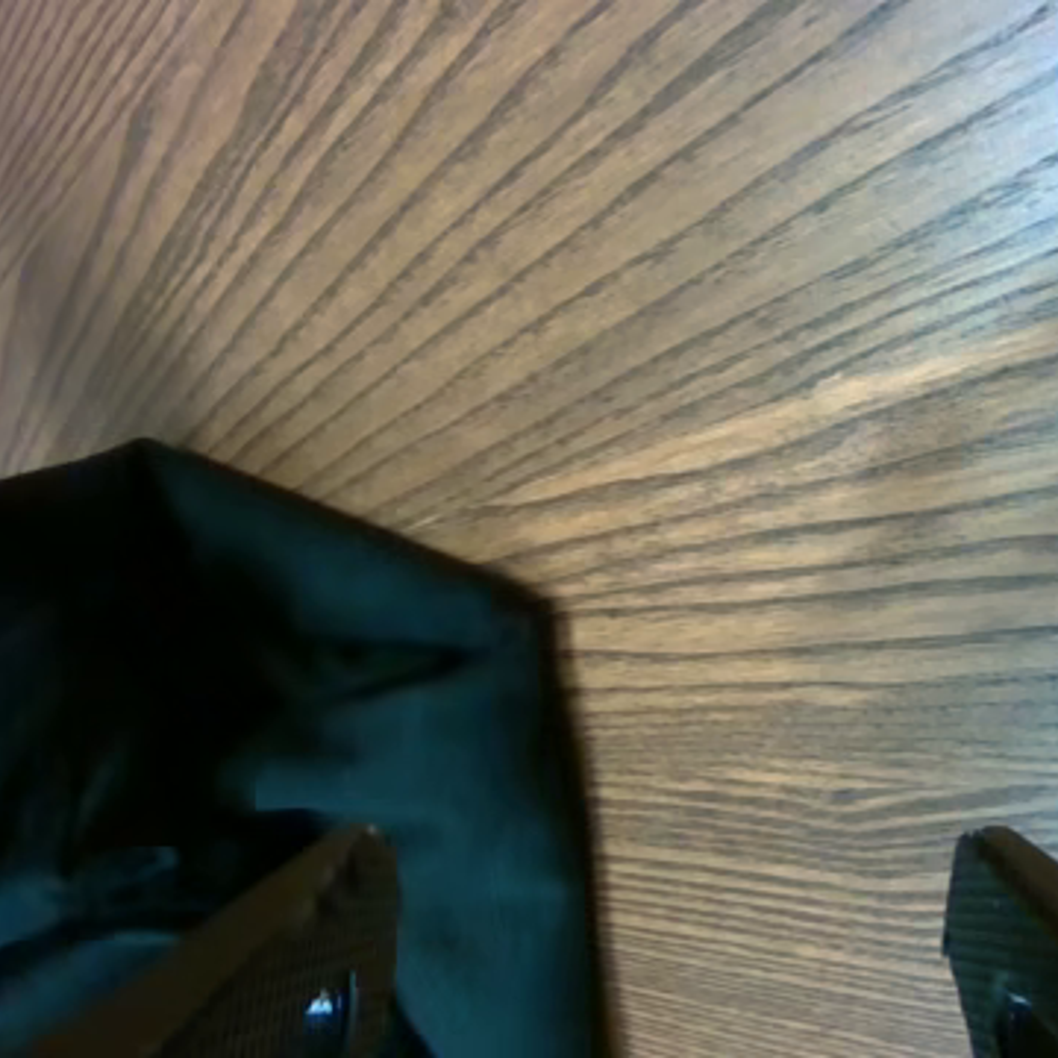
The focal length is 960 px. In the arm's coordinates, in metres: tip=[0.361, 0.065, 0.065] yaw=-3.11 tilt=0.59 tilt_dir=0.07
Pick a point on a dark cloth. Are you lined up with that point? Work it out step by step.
Dark cloth: at (204, 677)
Where the gripper would land: (934, 576)
Error right in the picture ≈ -0.173 m
Error up in the picture ≈ -0.069 m
Picture right, in the arm's axes = (cos(yaw), sin(yaw)) = (cos(-3.11), sin(-3.11)) = (-1.000, -0.032)
Picture up, in the arm's axes = (-sin(yaw), cos(yaw)) = (0.032, -1.000)
Move = error right × picture right + error up × picture up = -0.173 × (-1.000, -0.032) + (-0.069) × (0.032, -1.000) = (0.171, 0.075) m
New position = tip + move = (0.361, 0.065) + (0.171, 0.075) = (0.532, 0.140) m
Distance to move = √(0.171² + 0.075²) = 0.187 m
Lined up (within 0.02 m)? 0.187 ≥ 0.02, so no
